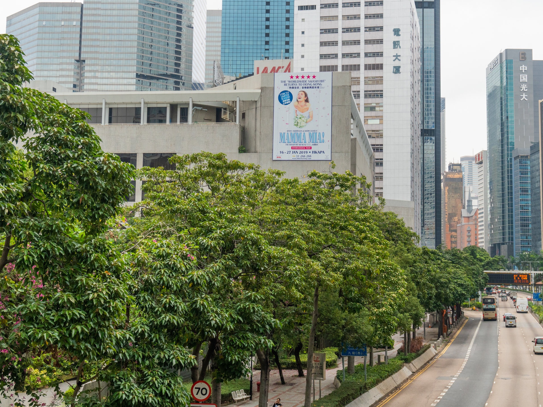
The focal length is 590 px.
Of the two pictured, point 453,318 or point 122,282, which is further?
point 453,318

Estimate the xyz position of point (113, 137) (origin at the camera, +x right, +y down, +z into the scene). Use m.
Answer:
(-15.92, -6.63, 59.74)

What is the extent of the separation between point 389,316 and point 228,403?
10000mm

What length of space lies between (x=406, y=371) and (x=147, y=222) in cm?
2732

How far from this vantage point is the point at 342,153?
2202 inches

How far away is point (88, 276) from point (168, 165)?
160 ft

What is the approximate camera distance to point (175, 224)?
17.1 meters

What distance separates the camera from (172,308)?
1287 centimetres

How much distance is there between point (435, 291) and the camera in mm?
49842

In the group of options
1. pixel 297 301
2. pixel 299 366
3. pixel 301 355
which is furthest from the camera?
pixel 301 355

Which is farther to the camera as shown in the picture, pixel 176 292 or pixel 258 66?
pixel 258 66

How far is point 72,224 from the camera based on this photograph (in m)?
11.4

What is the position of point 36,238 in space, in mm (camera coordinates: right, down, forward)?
(-4075, 602, 10318)

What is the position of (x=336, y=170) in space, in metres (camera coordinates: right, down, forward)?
(6.08, -3.15, 55.38)

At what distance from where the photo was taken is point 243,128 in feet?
197

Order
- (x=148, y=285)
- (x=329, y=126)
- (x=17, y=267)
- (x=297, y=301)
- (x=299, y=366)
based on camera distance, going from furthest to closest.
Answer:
(x=329, y=126)
(x=299, y=366)
(x=297, y=301)
(x=148, y=285)
(x=17, y=267)

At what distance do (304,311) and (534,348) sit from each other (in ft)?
115

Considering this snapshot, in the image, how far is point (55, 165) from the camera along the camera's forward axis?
11138mm

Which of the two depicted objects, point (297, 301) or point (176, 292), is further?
point (297, 301)

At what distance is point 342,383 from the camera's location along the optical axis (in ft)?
103

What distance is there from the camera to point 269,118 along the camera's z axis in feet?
189

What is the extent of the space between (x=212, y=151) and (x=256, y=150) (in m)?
4.38

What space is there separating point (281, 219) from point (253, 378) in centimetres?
1821
